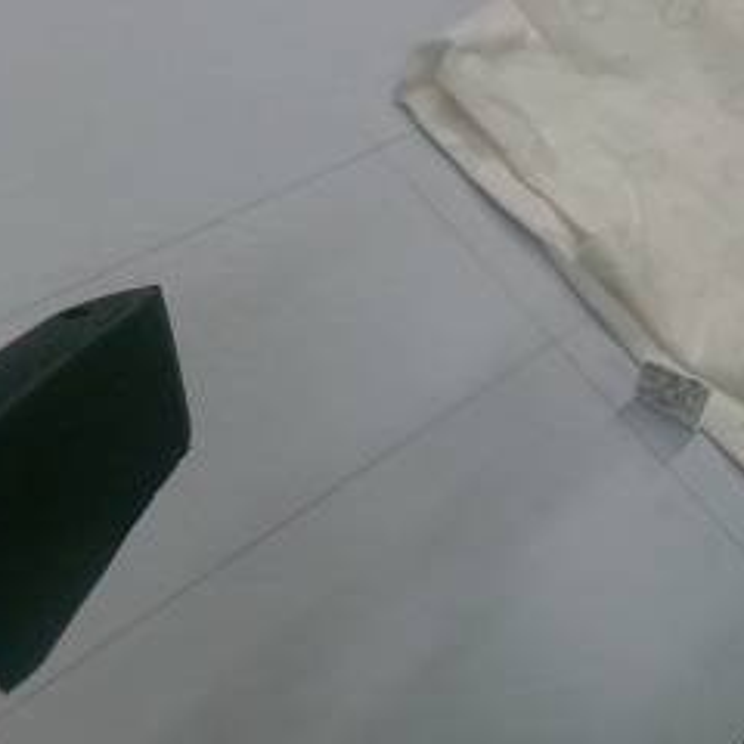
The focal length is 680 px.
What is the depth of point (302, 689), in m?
0.151
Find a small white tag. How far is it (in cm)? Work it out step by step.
Position in the image: (671, 392)
Edge pixels: (640, 377), (701, 407)
Size in the image = √((701 - 640)² + (407 - 377)²) = 68 px
Actual size ≈ 1.8 cm
Distance from the camera = focal length · actual size / size in the image = 680 · 1.8 / 68 = 18.0 cm
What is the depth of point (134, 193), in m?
0.209
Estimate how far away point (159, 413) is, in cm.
8.3
